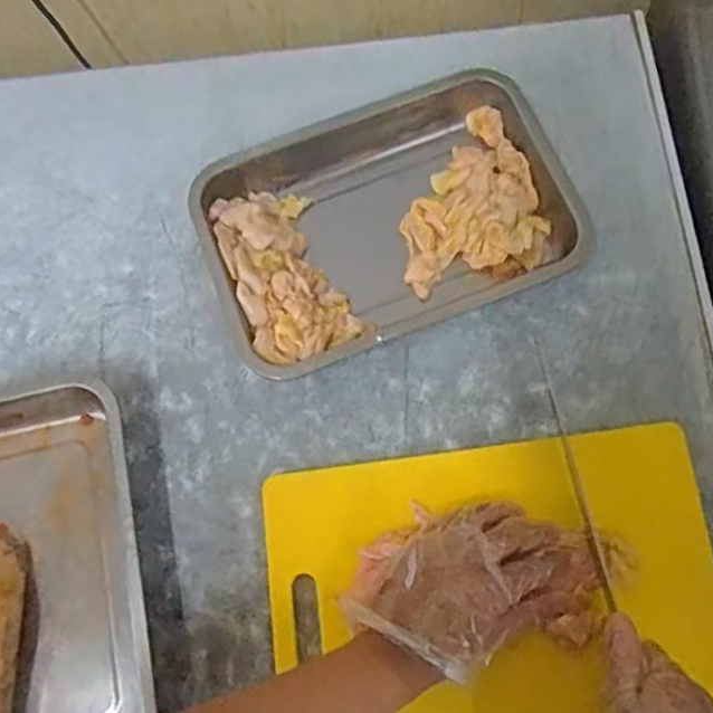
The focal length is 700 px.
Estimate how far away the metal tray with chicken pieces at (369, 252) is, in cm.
62.7
